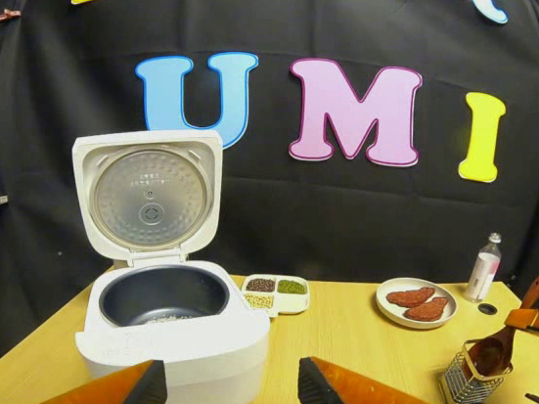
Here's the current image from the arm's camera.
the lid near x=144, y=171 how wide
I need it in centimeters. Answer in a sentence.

Side to side, the width of the lid near x=144, y=171 is about 23.6 cm.

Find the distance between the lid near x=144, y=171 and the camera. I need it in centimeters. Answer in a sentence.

In this image, the depth of the lid near x=144, y=171 is roughly 47.7 cm.

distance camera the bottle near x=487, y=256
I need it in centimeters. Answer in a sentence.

The bottle near x=487, y=256 has a depth from the camera of 55.6 cm.

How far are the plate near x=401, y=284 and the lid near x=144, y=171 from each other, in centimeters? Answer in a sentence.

The plate near x=401, y=284 and the lid near x=144, y=171 are 67.8 cm apart.

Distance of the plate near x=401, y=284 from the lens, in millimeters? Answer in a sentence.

The plate near x=401, y=284 has a depth from the camera of 702 mm.

